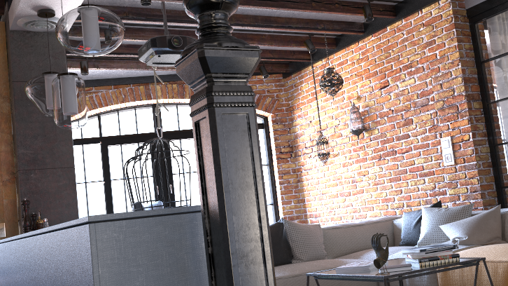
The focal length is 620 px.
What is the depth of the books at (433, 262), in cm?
363.7
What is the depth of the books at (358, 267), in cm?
380.2
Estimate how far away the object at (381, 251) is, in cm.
337.9
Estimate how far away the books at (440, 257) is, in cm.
364.0
